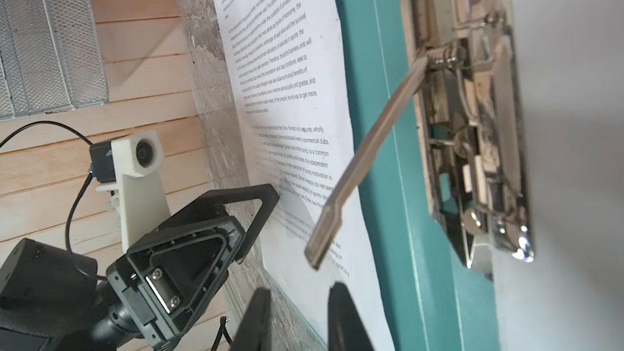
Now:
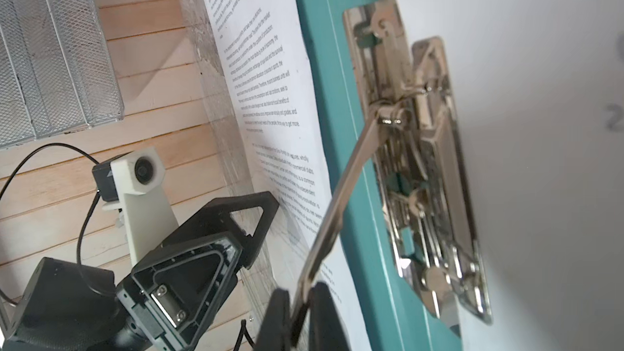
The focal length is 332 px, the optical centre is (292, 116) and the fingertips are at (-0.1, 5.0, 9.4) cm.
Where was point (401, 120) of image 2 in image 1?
[455, 58]
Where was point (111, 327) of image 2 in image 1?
[91, 317]
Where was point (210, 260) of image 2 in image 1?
[211, 244]
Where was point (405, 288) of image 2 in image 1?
[432, 238]
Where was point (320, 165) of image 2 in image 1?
[339, 132]
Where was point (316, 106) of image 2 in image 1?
[343, 69]
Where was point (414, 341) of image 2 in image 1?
[434, 295]
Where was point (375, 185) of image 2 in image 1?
[411, 132]
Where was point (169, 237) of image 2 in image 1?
[162, 224]
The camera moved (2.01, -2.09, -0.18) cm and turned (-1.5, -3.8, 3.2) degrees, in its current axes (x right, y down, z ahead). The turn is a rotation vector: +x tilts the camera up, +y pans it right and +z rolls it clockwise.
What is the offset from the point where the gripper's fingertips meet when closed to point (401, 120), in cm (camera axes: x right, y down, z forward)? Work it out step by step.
Same point in image 1: (455, 58)
Lens distortion: small
Without the rotation = (455, 58) rotated by (1.5, 3.8, -3.2) degrees = (480, 37)
Parallax in y = 37 - 120 = -83 px
Pixels from centre = 37 - 116 = -79 px
Depth = (focal length × move down - pixels from centre × move ahead) / parallax = (332 × (-2.09) - (-79) × (-0.18)) / (-83) = (-693.88 - 14.22) / (-83) = -708.1 / (-83) = 8.5 cm
Right of the camera = (x - centre x) × depth / focal length = (401 - 292) × 8.5 / 332 = 2.8 cm
Down from the camera = (y - centre y) × depth / focal length = (120 - 116) × 8.5 / 332 = 0.1 cm
Offset = (right, down, depth) - fingertips = (2.8, 0.1, 8.5) - (-0.1, 5.0, 9.4) = (2.9, -4.9, -0.9) cm
If I closed now, would that point be between the fingertips? no
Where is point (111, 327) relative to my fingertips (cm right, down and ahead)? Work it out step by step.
Same point in image 1: (91, 317)
Lens distortion: small, but non-square pixels can throw off triangulation
Estimated depth ≈ 27.8 cm
Right of the camera ≈ -15.1 cm
Down from the camera ≈ 16.6 cm
Offset = (right, down, depth) - fingertips = (-15.1, 16.6, 27.8) - (-0.1, 5.0, 9.4) = (-15.0, 11.6, 18.4) cm
If I closed now, would that point be between the fingertips? no
